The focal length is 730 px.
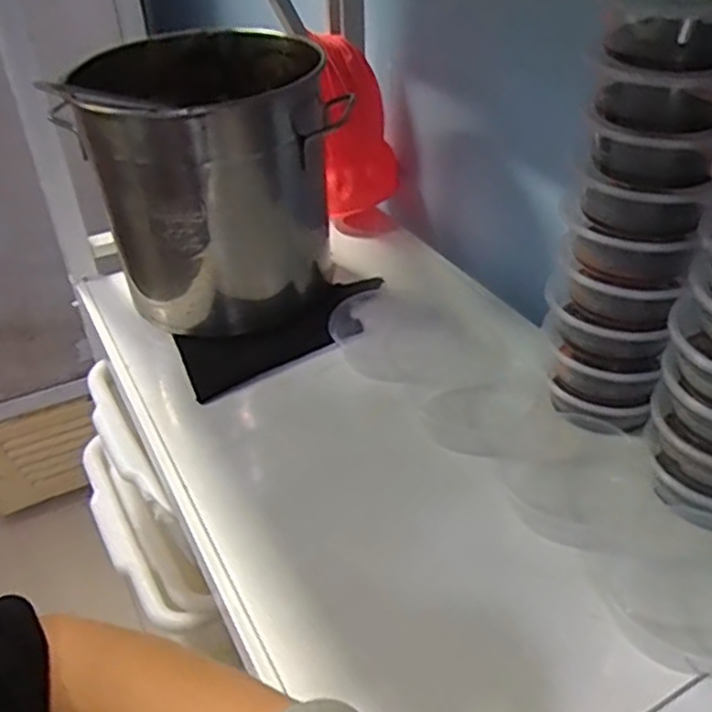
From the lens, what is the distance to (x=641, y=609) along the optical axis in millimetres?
490

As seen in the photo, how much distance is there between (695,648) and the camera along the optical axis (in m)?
0.47

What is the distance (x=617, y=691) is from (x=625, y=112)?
37.8cm

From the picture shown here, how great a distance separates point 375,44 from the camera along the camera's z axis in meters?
0.86

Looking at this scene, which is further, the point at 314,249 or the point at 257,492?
the point at 314,249

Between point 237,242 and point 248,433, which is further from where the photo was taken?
point 237,242

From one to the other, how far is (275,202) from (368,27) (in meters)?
0.28

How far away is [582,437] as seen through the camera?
61.1 cm

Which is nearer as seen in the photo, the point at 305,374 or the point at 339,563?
the point at 339,563

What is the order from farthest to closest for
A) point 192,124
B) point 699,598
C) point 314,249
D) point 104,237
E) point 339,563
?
point 104,237 > point 314,249 > point 192,124 > point 339,563 > point 699,598

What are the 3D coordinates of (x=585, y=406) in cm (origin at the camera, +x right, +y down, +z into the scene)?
(19.3, 4.3, 61.4)

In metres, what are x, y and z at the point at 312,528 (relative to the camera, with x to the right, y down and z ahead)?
(-0.034, 0.135, 0.573)

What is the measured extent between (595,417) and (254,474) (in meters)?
0.28

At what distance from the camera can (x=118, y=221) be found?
692 mm

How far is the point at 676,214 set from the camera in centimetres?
49.9

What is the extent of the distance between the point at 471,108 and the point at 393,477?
45.0cm

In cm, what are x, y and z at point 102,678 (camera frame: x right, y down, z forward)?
(-10.4, 13.2, 29.8)

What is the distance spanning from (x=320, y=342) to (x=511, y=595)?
0.32m

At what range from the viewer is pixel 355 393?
2.239 feet

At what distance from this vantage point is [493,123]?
82.1cm

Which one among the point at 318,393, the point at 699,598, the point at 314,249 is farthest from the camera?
the point at 314,249

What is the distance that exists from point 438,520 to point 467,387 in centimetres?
15.1

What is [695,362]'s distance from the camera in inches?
19.60
